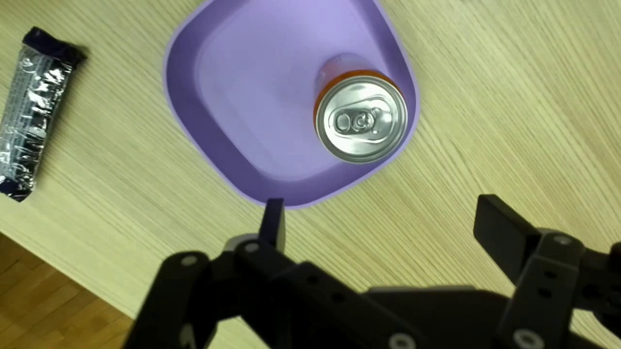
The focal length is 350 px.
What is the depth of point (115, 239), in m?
0.378
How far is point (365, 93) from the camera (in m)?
0.204
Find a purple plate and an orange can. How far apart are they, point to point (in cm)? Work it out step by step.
Purple plate: pixel (252, 97), depth ≈ 31.1 cm
Orange can: pixel (362, 118), depth ≈ 20.9 cm
Difference in the image plane ≈ 8.9 cm
Depth difference = 31.1 - 20.9 = 10.2 cm
Distance = √(difference in the image plane² + depth difference²) = √(8.9² + 10.2²) = 13.5 cm
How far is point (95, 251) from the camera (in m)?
0.385
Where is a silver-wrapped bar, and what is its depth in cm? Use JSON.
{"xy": [33, 117], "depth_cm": 30.3}
